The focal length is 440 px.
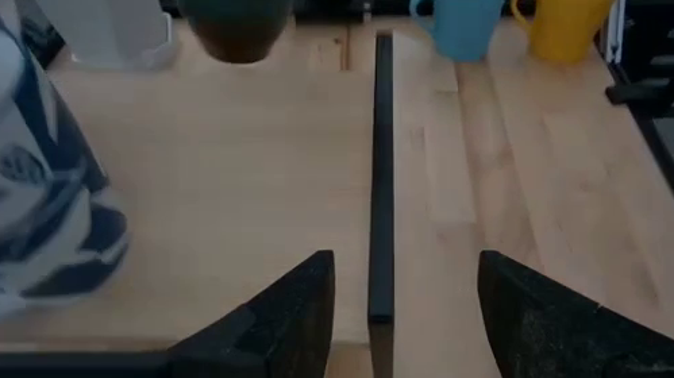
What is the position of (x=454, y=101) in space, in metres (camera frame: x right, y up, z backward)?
(0.141, 0.104, -0.515)

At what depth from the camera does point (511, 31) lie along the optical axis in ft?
1.96

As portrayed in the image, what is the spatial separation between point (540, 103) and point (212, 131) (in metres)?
0.39

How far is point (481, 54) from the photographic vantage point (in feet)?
1.84

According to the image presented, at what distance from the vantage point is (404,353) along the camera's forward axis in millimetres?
343

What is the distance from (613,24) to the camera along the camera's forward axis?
0.55m

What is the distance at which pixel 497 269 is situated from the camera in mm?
90

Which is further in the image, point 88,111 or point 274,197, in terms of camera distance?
point 88,111

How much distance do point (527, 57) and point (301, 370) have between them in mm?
587

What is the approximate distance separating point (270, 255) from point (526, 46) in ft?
1.65

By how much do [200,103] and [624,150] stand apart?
0.43 m

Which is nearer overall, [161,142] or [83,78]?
[161,142]

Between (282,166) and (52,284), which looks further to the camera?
(282,166)

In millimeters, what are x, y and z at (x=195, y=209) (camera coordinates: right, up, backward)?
(-80, -12, -256)

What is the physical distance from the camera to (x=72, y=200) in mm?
191

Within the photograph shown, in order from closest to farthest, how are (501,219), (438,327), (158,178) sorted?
1. (158,178)
2. (438,327)
3. (501,219)

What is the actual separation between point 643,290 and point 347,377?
0.27 meters

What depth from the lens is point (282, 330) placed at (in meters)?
0.07

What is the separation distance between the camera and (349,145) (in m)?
0.28

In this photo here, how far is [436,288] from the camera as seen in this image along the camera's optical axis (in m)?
0.37

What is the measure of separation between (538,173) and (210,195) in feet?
1.10

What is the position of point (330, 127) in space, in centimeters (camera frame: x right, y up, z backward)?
(-0.4, 4.0, -29.2)

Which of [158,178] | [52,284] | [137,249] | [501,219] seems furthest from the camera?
[501,219]
